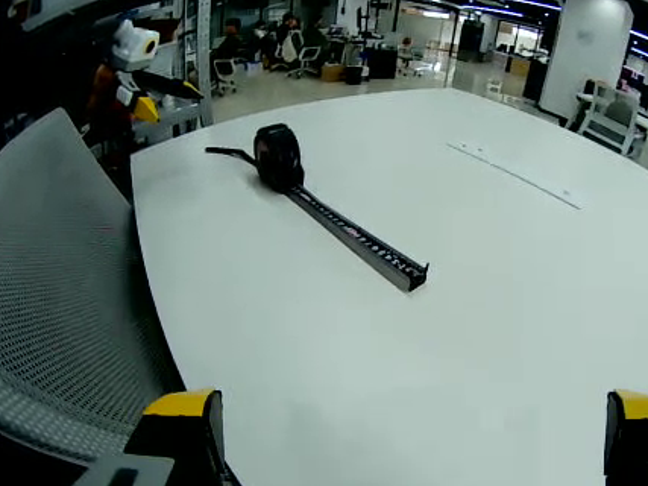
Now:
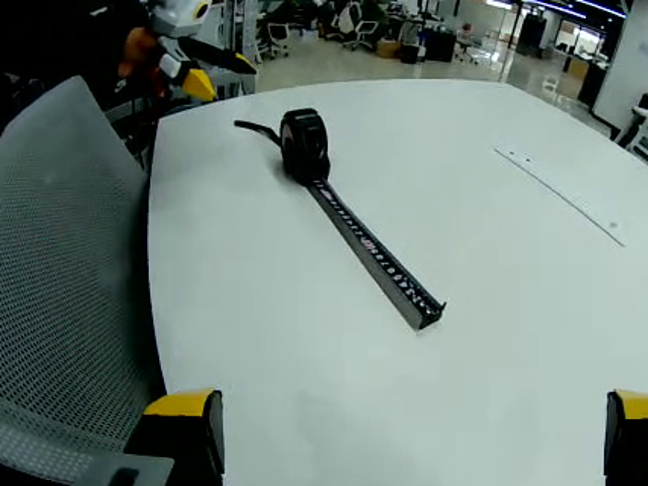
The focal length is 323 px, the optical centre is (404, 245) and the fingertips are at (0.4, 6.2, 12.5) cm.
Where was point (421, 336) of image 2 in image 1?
[411, 297]
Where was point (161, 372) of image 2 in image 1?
[173, 366]
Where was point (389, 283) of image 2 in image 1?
[374, 258]
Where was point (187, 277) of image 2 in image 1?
[187, 281]
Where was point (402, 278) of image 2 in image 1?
[386, 252]
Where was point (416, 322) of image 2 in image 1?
[405, 286]
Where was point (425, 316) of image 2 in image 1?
[413, 278]
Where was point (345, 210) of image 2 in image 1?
[324, 207]
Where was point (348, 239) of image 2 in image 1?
[331, 230]
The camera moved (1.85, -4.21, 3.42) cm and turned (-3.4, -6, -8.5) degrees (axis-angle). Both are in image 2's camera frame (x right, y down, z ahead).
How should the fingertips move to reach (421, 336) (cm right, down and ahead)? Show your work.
Match in image 1: (411, 297)
Lens distortion: small
With the camera's turn undone = (411, 297) rotated by (3.4, 6, 8.5) degrees = (438, 281)
Disparity in y = 281 - 336 = -55 px
Pixels from centre = 281 - 245 = 36 px
Depth = (focal length * move down - pixels from centre * move ahead) / disparity = (323 * (-4.21) - 36 * 3.42) / (-55) = (-1359.83 - 123.12) / (-55) = -1482.95 / (-55) = 27.0 cm
Right of the camera = (x - centre x) * depth / focal length = (421 - 404) * 27.0 / 323 = 1.4 cm
Down from the camera = (y - centre y) * depth / focal length = (336 - 245) * 27.0 / 323 = 7.6 cm
Offset = (right, down, depth) - fingertips = (1.4, 7.6, 27.0) - (0.4, 6.2, 12.5) = (1.0, 1.4, 14.5) cm
Would the fingertips close on that exact spot? no
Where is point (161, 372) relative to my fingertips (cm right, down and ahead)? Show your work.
Match in image 1: (173, 366)
Lens distortion: too large to triangulate
Estimated depth: about 19.6 cm
Right of the camera: about -20.2 cm
Down from the camera: about 10.6 cm
Offset = (right, down, depth) - fingertips = (-20.2, 10.6, 19.6) - (0.4, 6.2, 12.5) = (-20.6, 4.4, 7.1) cm
Would the fingertips close on that exact spot? no
